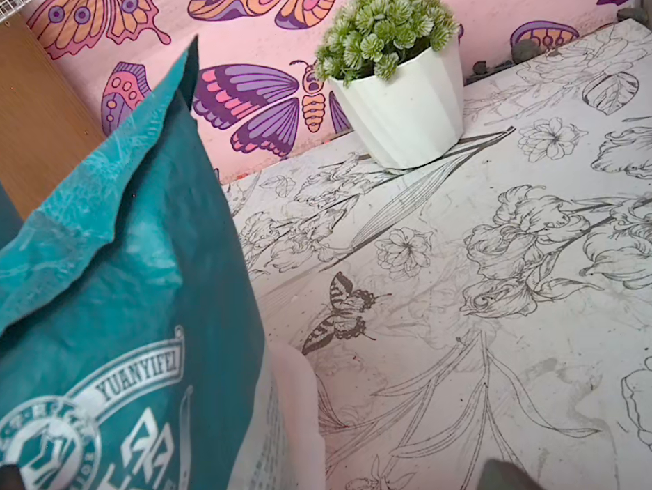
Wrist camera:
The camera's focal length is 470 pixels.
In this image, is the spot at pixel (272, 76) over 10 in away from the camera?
Yes.

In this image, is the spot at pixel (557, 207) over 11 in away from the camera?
Yes.

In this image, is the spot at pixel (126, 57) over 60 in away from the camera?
No.

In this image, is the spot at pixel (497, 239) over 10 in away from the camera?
Yes.

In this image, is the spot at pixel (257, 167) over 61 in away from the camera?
No.

